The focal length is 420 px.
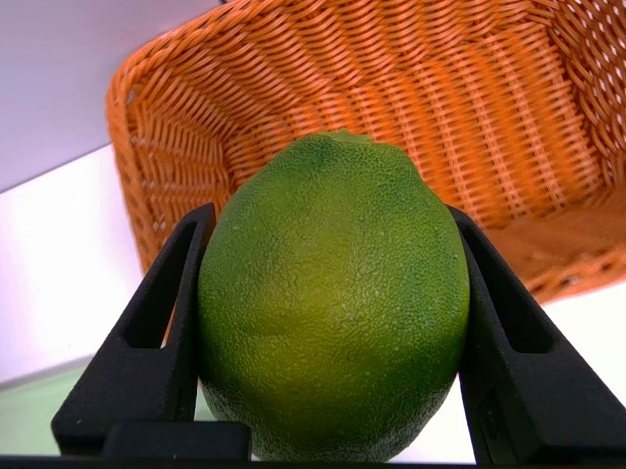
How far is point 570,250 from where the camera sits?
0.201 m

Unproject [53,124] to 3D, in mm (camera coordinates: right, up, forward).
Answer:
(-184, 78, 286)

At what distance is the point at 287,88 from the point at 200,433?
25.4 centimetres

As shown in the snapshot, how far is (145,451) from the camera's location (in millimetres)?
61

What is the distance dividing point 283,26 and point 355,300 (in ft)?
0.684

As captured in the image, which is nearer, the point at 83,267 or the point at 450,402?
the point at 450,402

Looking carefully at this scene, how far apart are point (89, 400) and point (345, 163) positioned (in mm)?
67

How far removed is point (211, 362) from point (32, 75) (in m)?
0.232

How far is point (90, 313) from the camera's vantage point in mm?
331

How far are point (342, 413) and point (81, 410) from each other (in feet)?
0.152

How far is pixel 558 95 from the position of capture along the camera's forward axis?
264mm

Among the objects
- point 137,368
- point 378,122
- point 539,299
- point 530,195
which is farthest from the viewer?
point 378,122

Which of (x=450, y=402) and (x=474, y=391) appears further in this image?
(x=450, y=402)

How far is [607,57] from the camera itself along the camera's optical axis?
241mm

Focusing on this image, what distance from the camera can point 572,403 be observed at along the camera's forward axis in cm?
7.3

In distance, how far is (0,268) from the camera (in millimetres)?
350

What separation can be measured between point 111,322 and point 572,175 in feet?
1.110

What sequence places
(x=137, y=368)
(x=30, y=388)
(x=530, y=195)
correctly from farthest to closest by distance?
1. (x=30, y=388)
2. (x=530, y=195)
3. (x=137, y=368)

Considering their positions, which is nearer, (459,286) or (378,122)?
(459,286)

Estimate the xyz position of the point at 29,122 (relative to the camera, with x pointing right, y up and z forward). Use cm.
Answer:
(-19.3, 7.6, 27.3)

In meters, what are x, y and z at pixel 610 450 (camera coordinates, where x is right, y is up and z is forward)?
(0.045, -0.033, 0.067)

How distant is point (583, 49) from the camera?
252mm

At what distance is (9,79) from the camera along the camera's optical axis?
22.8 cm
